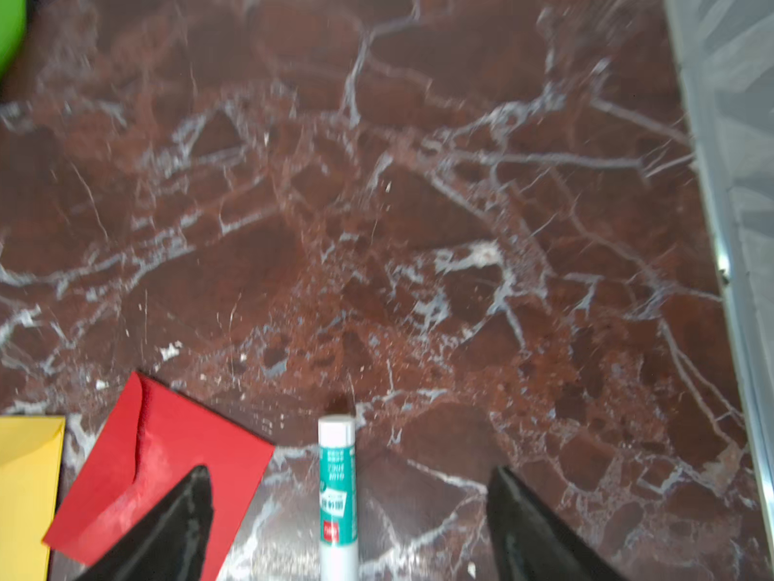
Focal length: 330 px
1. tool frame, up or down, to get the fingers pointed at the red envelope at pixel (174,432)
down
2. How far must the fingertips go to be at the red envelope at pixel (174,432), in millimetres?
175 mm
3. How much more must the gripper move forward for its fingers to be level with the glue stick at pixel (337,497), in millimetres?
63 mm
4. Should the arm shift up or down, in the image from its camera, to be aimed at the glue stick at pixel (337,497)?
down
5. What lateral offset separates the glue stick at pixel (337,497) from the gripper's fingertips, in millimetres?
left: 7 mm
